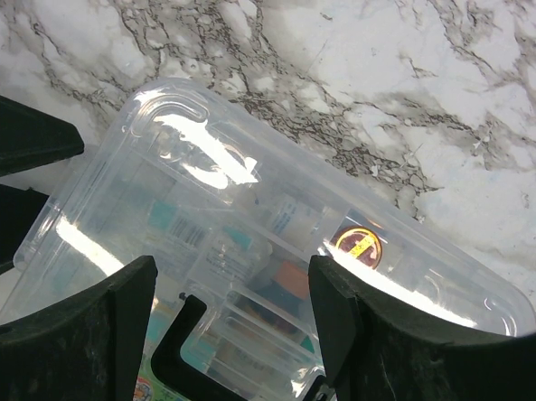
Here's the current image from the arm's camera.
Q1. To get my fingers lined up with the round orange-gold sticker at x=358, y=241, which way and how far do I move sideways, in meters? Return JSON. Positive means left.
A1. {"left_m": -0.057}

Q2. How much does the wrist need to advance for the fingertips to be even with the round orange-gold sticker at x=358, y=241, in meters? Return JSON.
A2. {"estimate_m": 0.013}

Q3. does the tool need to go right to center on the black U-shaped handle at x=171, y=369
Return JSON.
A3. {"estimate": false}

